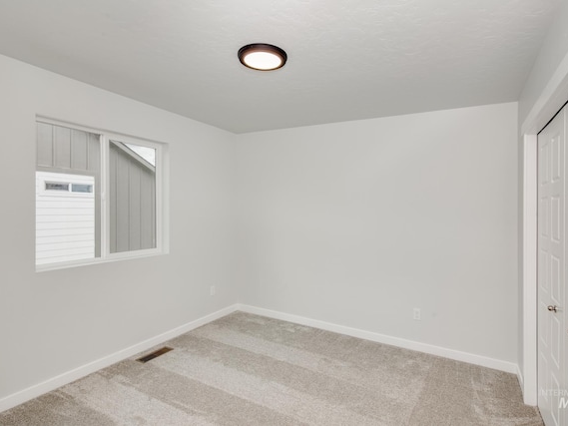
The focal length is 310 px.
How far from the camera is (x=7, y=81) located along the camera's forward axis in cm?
230

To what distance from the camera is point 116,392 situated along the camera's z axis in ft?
8.25

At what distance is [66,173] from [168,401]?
81.8 inches

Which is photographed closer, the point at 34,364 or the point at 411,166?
the point at 34,364

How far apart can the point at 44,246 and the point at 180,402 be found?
65.6 inches

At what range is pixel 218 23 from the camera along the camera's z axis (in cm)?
176

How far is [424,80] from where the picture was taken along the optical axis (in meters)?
2.43

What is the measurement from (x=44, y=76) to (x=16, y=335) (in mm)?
1964

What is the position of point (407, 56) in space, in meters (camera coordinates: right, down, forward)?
(0.83, -1.05, 2.07)

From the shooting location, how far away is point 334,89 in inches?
105

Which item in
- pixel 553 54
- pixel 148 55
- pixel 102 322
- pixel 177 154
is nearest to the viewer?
pixel 553 54

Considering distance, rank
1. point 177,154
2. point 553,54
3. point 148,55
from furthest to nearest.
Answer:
1. point 177,154
2. point 148,55
3. point 553,54

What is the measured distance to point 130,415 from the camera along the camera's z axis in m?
2.24

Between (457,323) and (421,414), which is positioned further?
(457,323)

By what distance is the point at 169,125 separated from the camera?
3.51 meters

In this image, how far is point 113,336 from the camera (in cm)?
301

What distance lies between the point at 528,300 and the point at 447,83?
178cm

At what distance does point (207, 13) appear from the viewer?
1679 mm

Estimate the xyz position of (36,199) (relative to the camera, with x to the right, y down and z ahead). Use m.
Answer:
(-1.97, -0.11, 2.56)

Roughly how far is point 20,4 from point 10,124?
1.00 metres

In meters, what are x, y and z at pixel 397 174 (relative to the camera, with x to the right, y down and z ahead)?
(1.23, -0.42, 3.35)

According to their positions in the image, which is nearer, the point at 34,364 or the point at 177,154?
the point at 34,364

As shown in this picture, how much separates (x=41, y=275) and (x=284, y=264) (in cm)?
251
